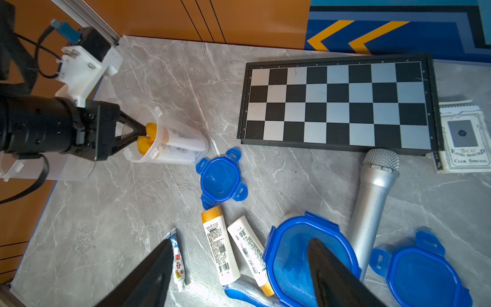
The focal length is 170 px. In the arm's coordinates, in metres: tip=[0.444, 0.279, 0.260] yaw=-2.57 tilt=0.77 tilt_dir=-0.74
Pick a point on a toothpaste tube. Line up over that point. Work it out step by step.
Toothpaste tube: pixel (178, 265)
Going straight down, the gripper lands at: (272, 216)
Gap right in the image ≈ -0.179 m
Gap up in the image ≈ -0.087 m
Image right, in the arm's axes = (cos(yaw), sin(yaw)) = (cos(-2.57), sin(-2.57)) = (-0.841, -0.541)
Image up, in the arm's axes = (-sin(yaw), cos(yaw)) = (0.541, -0.841)
Move = gap right × image right + gap up × image up = -0.179 × (-0.841, -0.541) + (-0.087) × (0.541, -0.841) = (0.103, 0.170) m
Target = tip + move = (0.444, 0.279) + (0.103, 0.170) = (0.547, 0.449) m
Length of the move = √(0.103² + 0.170²) = 0.199 m
Lined up before the move (within 0.02 m)? 0.199 ≥ 0.02, so no
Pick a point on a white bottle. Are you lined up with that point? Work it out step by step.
White bottle: pixel (212, 216)
Going straight down, the gripper lands at: (272, 216)
Gap right in the image ≈ -0.110 m
Gap up in the image ≈ -0.002 m
Image right, in the arm's axes = (cos(yaw), sin(yaw)) = (cos(-2.57), sin(-2.57)) = (-0.841, -0.541)
Image up, in the arm's axes = (-sin(yaw), cos(yaw)) = (0.541, -0.841)
Move = gap right × image right + gap up × image up = -0.110 × (-0.841, -0.541) + (-0.002) × (0.541, -0.841) = (0.091, 0.061) m
Target = tip + move = (0.444, 0.279) + (0.091, 0.061) = (0.535, 0.340) m
Length of the move = √(0.091² + 0.061²) = 0.110 m
Lined up (within 0.02 m)? 0.110 ≥ 0.02, so no
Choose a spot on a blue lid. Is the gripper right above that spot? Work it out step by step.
Blue lid: pixel (423, 280)
Going straight down, the gripper lands at: (272, 216)
Gap right in the image ≈ 0.207 m
Gap up in the image ≈ -0.075 m
Image right, in the arm's axes = (cos(yaw), sin(yaw)) = (cos(-2.57), sin(-2.57)) = (-0.841, -0.541)
Image up, in the arm's axes = (-sin(yaw), cos(yaw)) = (0.541, -0.841)
Move = gap right × image right + gap up × image up = 0.207 × (-0.841, -0.541) + (-0.075) × (0.541, -0.841) = (-0.215, -0.049) m
Target = tip + move = (0.444, 0.279) + (-0.215, -0.049) = (0.229, 0.230) m
Length of the move = √((-0.215)² + (-0.049)²) = 0.221 m
Lined up (within 0.02 m)? 0.221 ≥ 0.02, so no
